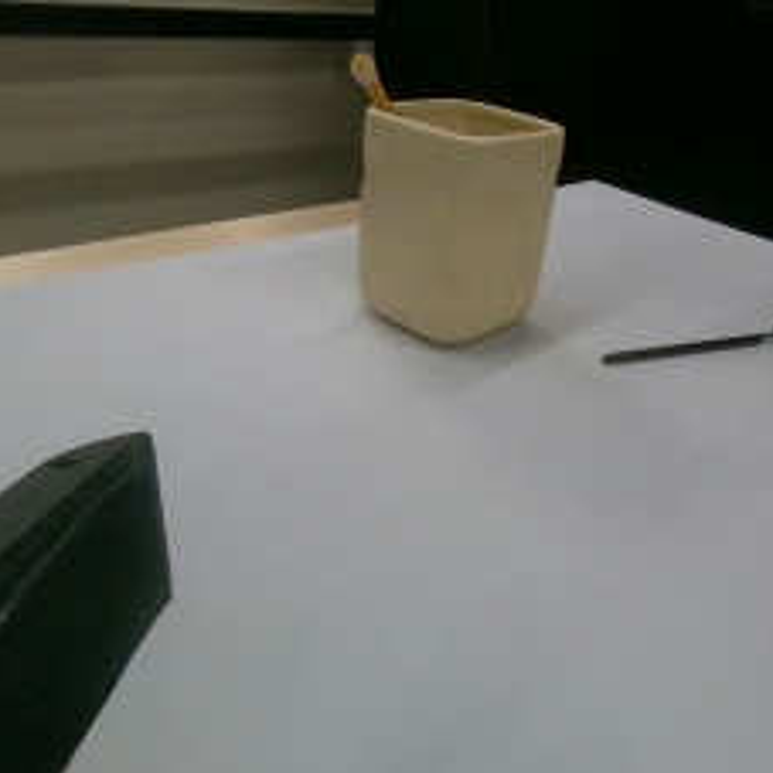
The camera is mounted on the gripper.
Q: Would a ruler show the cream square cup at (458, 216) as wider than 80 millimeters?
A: yep
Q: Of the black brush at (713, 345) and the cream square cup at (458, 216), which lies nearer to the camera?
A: the cream square cup
